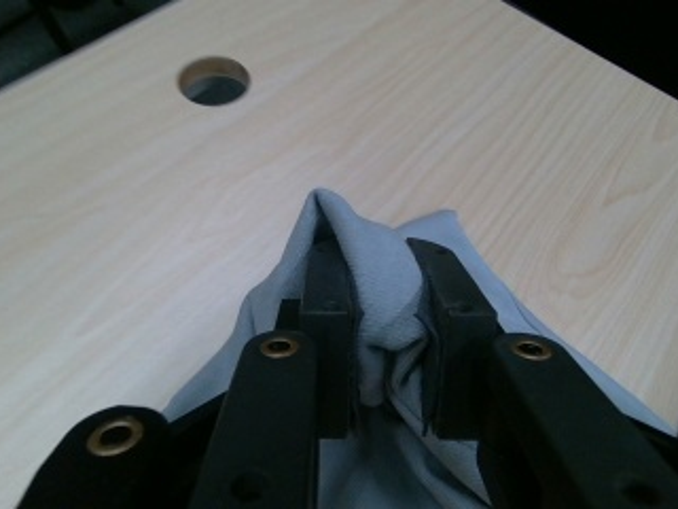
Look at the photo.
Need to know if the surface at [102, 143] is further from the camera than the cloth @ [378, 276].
Yes
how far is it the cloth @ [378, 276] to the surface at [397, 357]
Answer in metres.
0.016 metres
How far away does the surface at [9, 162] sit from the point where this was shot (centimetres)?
27.4 centimetres
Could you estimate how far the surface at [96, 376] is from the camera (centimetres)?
22.1 centimetres
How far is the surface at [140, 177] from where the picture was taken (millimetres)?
279 millimetres
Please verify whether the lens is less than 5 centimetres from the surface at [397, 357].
No
